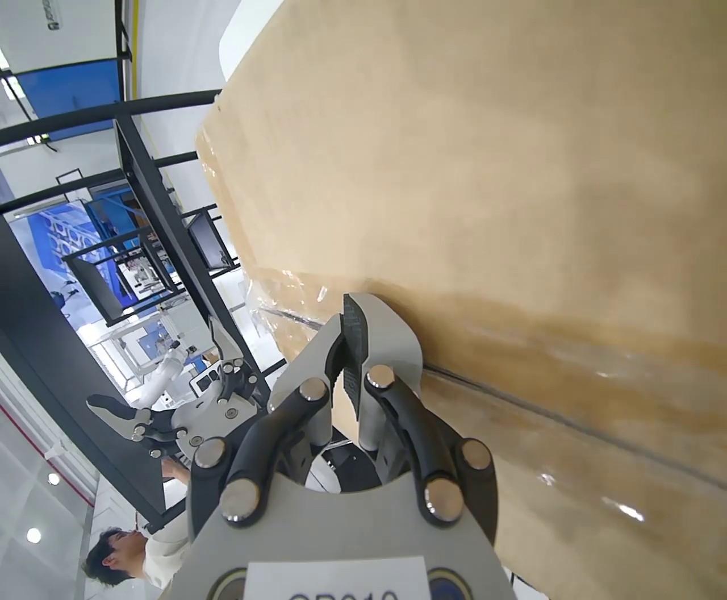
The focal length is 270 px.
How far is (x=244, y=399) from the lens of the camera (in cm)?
28.3

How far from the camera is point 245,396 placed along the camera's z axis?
0.29 m

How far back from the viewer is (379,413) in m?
0.08

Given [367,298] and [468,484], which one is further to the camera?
[367,298]

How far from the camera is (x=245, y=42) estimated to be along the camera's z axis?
0.33 m

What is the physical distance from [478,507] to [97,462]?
671 millimetres

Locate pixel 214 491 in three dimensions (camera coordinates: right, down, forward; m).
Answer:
(-0.033, 0.043, 0.063)

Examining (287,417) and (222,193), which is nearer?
(287,417)

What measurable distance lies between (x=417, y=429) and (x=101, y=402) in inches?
11.69

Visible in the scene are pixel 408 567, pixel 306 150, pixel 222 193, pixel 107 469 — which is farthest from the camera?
pixel 107 469

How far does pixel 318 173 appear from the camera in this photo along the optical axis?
0.11 m

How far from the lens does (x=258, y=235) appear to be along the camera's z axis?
6.99 inches

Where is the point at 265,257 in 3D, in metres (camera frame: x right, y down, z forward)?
(-0.062, -0.031, 0.185)

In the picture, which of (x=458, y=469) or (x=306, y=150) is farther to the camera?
(x=306, y=150)

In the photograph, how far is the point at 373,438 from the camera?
0.297 ft

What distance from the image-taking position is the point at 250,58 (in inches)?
4.10

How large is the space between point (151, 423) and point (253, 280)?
0.17 meters

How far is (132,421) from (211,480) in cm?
25.4

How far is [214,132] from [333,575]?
198mm

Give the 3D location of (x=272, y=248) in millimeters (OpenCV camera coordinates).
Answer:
(-53, -34, 172)

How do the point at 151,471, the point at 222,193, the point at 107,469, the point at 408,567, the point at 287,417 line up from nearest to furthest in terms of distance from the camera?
the point at 408,567 < the point at 287,417 < the point at 222,193 < the point at 107,469 < the point at 151,471

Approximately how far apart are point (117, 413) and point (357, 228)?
0.28 metres

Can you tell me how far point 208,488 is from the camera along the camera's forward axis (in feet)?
0.21
